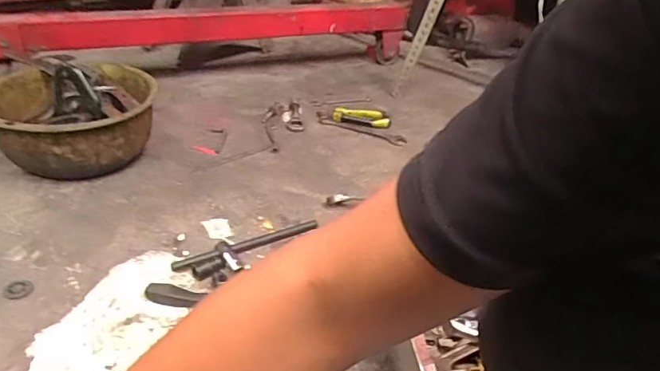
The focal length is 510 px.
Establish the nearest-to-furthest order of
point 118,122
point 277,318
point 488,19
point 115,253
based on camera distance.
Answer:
point 277,318 → point 115,253 → point 118,122 → point 488,19

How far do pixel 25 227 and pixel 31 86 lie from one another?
0.364 metres

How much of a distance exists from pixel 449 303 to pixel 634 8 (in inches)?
5.34

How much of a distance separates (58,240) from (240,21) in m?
0.752

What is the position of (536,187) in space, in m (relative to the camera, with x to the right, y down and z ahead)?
(0.079, 0.001, 0.197)

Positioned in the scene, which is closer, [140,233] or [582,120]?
[582,120]

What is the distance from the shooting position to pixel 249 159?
1022 mm

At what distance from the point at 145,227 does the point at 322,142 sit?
0.440 m

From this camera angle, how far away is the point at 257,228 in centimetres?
83.3

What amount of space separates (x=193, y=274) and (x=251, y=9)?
2.749 ft

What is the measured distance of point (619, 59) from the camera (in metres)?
0.176

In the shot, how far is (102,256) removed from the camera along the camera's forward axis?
29.17 inches

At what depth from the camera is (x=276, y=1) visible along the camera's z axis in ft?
6.101

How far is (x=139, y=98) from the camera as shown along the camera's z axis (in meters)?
1.039

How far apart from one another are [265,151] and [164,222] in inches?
11.55

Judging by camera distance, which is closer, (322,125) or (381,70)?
(322,125)

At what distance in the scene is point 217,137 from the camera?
3.540 ft

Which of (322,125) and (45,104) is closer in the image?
(45,104)

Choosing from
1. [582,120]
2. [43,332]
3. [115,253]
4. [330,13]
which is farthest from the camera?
[330,13]

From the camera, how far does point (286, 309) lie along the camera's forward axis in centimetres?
26.6

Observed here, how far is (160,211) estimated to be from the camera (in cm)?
84.4

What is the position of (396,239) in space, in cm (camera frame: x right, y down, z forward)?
(3.0, 2.5, 23.4)

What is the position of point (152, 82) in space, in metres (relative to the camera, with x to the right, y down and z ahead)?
(-0.356, -0.205, 1.014)
